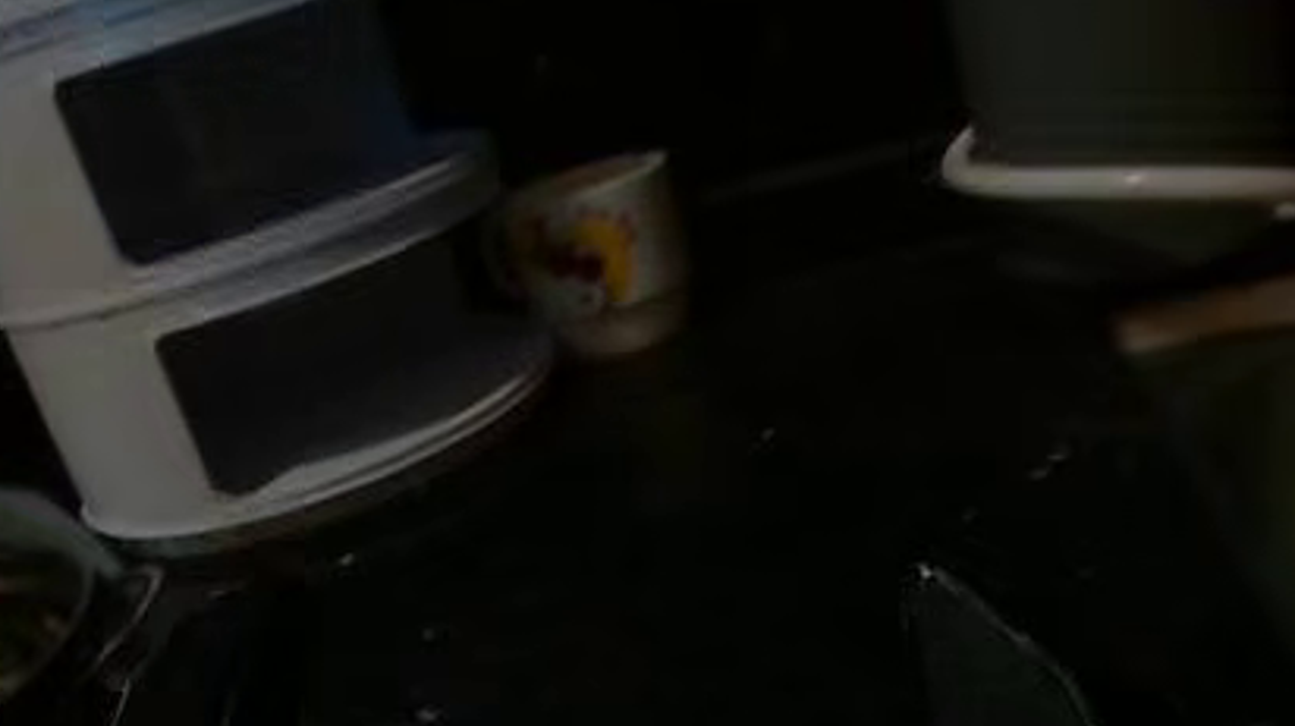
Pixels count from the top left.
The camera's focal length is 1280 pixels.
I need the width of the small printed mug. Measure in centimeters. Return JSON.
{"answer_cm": 8.2}
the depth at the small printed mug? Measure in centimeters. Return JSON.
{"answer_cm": 58.2}
